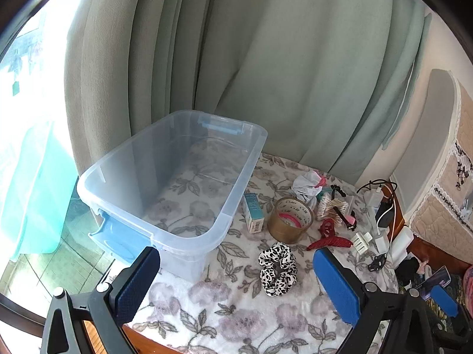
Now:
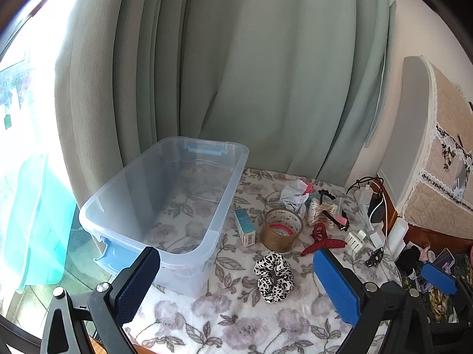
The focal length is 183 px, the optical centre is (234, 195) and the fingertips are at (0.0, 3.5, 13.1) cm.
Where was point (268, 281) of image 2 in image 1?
[271, 273]
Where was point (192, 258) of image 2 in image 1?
[197, 245]
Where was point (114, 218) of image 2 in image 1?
[115, 190]
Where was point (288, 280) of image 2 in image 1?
[292, 274]
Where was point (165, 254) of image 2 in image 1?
[167, 235]
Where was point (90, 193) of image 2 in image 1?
[92, 161]
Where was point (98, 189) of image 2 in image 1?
[101, 158]
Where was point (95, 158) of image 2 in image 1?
[101, 125]
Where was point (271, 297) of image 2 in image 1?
[273, 290]
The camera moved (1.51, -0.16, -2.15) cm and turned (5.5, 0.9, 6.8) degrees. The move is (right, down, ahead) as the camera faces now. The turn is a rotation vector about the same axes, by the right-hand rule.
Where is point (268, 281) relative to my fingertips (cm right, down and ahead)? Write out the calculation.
Match in image 1: (271, 273)
Lens distortion: too large to triangulate
Depth by eye ≈ 28.8 cm
Right of the camera ≈ 5.9 cm
Down from the camera ≈ 14.9 cm
Offset = (right, down, depth) - fingertips = (5.9, 14.9, 28.8) - (0.0, 3.5, 13.1) = (5.9, 11.4, 15.7) cm
Would the fingertips close on that exact spot? no
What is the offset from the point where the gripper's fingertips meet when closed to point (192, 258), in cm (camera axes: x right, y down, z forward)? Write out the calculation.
Match in image 1: (197, 245)
Lens distortion: too large to triangulate
Depth by eye ≈ 17.2 cm
Right of the camera ≈ -4.2 cm
Down from the camera ≈ 6.4 cm
Offset = (right, down, depth) - fingertips = (-4.2, 6.4, 17.2) - (0.0, 3.5, 13.1) = (-4.2, 2.9, 4.1) cm
Would the fingertips close on that exact spot? no
